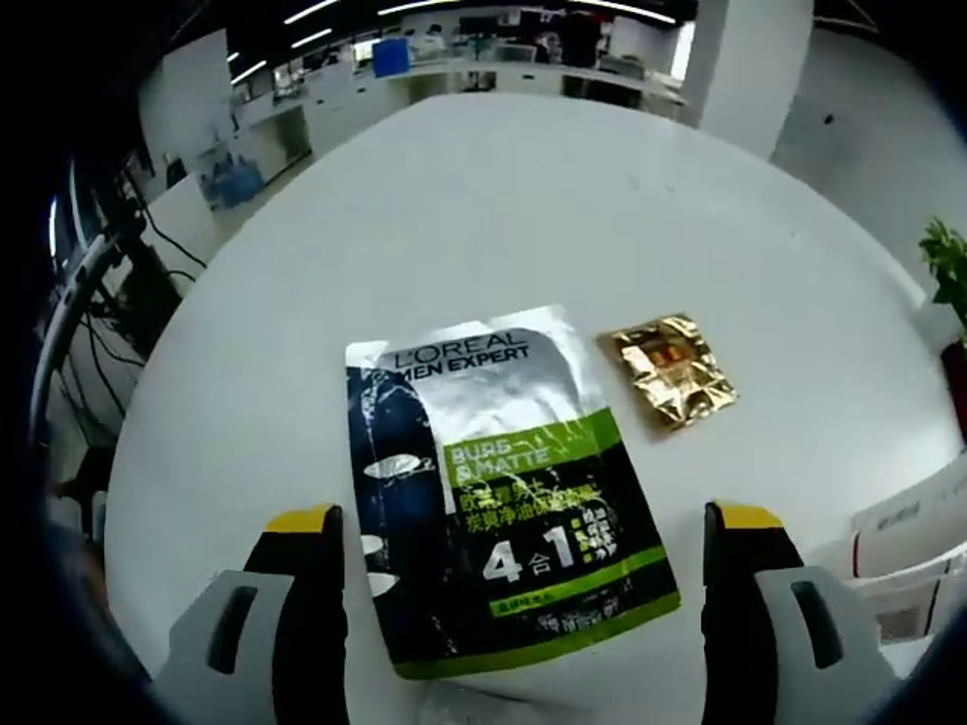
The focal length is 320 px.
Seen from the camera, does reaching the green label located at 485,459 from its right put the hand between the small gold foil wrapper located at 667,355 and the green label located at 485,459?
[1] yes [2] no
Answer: [1] yes
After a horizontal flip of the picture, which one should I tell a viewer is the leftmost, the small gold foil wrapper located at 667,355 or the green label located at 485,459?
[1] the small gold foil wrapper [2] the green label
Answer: [1] the small gold foil wrapper
